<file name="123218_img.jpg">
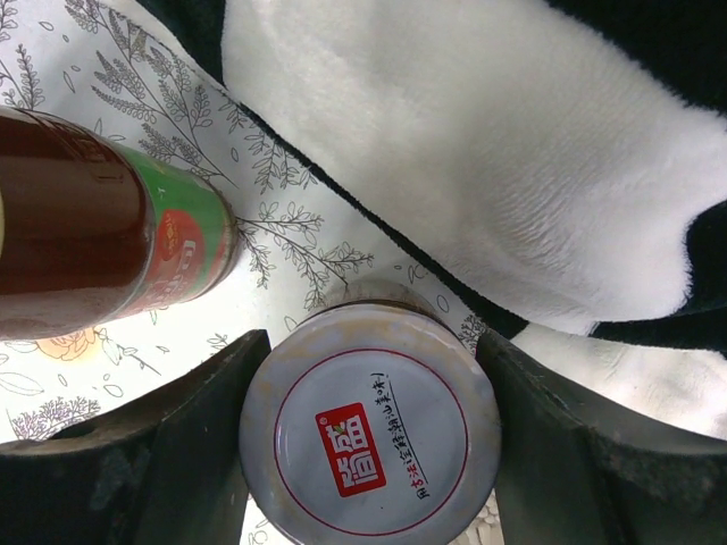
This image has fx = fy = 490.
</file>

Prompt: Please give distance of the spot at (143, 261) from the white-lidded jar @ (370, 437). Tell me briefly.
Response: Roughly 7.0 centimetres in a straight line.

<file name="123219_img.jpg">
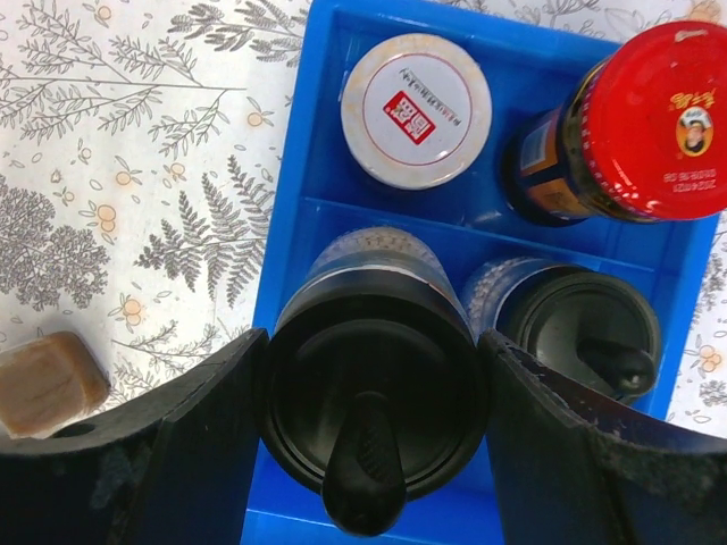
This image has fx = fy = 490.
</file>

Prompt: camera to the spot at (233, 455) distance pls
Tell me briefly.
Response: Its depth is about 10.8 centimetres.

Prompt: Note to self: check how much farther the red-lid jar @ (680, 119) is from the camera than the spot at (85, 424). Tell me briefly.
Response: It's 7.7 centimetres farther away.

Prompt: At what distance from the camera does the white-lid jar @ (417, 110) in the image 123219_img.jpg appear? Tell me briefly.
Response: Somewhere near 19.7 centimetres.

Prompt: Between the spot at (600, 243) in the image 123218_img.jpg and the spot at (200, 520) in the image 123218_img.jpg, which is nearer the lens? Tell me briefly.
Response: That would be the spot at (200, 520) in the image 123218_img.jpg.

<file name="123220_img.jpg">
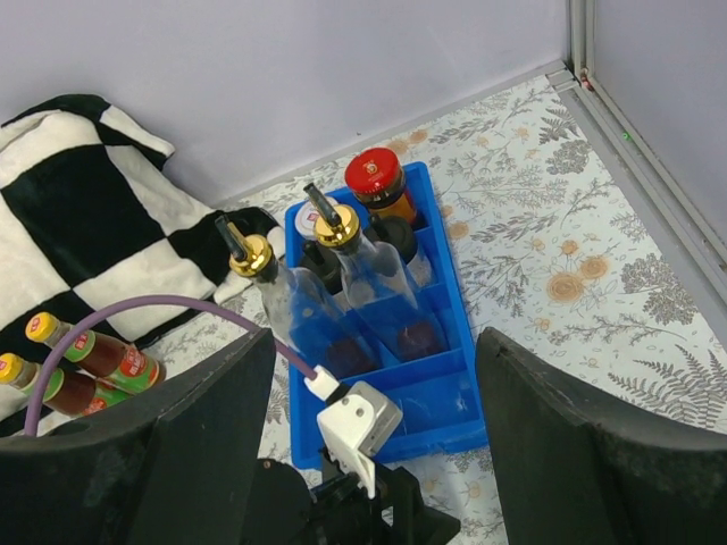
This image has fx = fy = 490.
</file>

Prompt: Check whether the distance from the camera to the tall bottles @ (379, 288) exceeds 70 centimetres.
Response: no

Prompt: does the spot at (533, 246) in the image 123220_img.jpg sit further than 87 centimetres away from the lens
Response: no

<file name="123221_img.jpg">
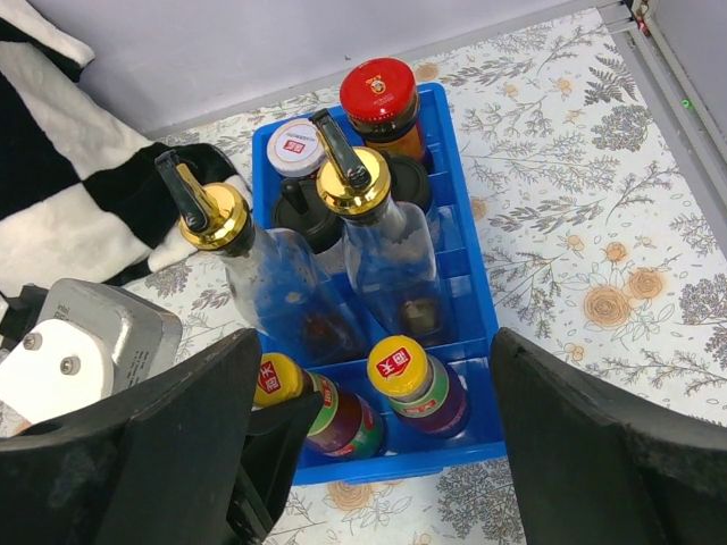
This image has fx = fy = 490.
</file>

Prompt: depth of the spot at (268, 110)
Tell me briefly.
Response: Somewhere near 63.5 centimetres.

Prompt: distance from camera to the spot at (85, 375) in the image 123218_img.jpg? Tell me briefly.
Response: Its depth is about 20.9 centimetres.

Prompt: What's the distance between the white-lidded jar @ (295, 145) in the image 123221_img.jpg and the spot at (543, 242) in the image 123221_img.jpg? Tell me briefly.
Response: 25.6 centimetres

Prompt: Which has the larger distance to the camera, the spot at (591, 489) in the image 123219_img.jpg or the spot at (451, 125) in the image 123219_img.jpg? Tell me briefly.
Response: It's the spot at (451, 125) in the image 123219_img.jpg.

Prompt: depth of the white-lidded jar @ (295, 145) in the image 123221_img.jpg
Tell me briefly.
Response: Close to 46.6 centimetres.

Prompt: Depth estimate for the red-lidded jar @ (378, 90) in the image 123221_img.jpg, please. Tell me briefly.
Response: Looks like 41.5 centimetres.

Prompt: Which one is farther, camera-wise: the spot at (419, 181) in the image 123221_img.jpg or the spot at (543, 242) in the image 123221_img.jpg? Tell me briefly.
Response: Probably the spot at (543, 242) in the image 123221_img.jpg.

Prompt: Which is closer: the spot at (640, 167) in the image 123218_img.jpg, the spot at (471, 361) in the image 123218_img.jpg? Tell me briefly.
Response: The spot at (640, 167) in the image 123218_img.jpg, I think.

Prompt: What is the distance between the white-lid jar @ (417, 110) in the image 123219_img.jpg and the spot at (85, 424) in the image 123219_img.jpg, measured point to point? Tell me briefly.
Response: It comes to 16.1 centimetres.

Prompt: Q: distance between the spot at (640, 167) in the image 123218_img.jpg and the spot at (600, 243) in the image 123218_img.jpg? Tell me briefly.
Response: Looks like 2.6 centimetres.

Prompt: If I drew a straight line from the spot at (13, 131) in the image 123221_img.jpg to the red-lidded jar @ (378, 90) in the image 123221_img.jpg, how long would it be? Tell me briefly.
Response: Close to 35.6 centimetres.

